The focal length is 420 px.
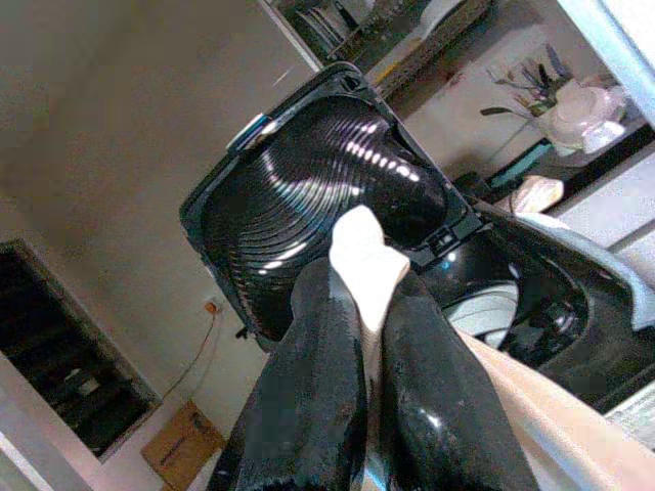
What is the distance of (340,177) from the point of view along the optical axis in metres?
0.799

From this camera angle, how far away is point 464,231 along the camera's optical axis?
2.376ft

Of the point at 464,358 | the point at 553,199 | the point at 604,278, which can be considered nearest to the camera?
the point at 464,358

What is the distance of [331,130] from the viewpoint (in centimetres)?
81.1

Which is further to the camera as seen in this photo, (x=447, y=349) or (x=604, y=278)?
(x=604, y=278)

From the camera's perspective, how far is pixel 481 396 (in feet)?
0.198

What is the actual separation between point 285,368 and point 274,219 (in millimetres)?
781

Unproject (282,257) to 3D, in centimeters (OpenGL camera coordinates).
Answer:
(-8.2, -2.9, -82.9)

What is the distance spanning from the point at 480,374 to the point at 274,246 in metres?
0.781

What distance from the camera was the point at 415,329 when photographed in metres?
0.069

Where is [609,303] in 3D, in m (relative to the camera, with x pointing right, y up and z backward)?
(0.262, -0.055, -0.372)

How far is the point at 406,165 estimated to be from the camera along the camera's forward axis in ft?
2.525

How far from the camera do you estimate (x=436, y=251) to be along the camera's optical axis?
29.25 inches

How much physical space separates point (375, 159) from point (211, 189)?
1.198 ft

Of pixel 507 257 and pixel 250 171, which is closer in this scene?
pixel 507 257

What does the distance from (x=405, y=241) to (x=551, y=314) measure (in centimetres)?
34.5

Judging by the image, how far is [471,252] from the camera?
28.09 inches

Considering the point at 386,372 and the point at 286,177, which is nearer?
the point at 386,372

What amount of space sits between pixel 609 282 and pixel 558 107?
1148 millimetres

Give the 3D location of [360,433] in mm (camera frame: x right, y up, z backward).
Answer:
(5, -27, -59)

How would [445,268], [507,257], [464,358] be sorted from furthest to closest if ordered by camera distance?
[445,268], [507,257], [464,358]

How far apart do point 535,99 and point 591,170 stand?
0.617 metres

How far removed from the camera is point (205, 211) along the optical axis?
3.015ft
